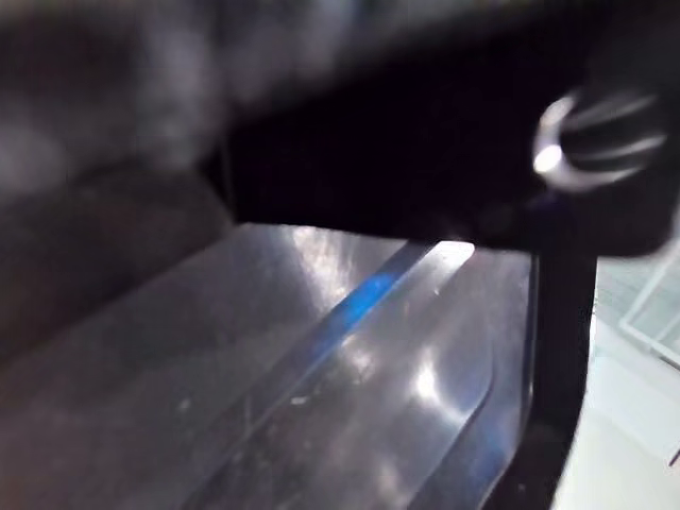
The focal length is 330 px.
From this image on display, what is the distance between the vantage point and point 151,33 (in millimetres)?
80

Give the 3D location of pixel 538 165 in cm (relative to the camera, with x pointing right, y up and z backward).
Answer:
(3.4, 2.0, -5.9)

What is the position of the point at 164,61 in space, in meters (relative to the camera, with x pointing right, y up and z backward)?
(-0.046, 0.054, -0.084)

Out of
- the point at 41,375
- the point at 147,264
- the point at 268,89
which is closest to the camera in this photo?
the point at 268,89

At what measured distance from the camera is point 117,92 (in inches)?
3.22

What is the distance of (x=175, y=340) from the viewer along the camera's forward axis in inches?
3.19

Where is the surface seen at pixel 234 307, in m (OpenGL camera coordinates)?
(-0.029, -0.008, -0.085)

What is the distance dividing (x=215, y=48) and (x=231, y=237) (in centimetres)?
3.8

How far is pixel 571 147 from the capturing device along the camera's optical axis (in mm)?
60

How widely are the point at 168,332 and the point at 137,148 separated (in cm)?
4.5

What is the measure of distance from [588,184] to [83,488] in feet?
0.405

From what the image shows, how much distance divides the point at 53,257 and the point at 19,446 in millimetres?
36

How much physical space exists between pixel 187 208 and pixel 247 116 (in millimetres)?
23

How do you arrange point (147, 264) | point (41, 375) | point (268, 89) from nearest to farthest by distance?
1. point (268, 89)
2. point (147, 264)
3. point (41, 375)

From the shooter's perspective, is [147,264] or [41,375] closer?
[147,264]

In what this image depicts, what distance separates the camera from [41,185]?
0.080 m

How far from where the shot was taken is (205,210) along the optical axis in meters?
0.067

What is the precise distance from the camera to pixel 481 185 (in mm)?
60

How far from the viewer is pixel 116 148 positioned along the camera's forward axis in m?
0.088

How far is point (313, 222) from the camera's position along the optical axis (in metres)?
0.060

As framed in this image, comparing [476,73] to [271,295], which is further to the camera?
[271,295]

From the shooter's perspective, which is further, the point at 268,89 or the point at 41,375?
the point at 41,375

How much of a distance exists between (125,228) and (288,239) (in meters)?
0.047
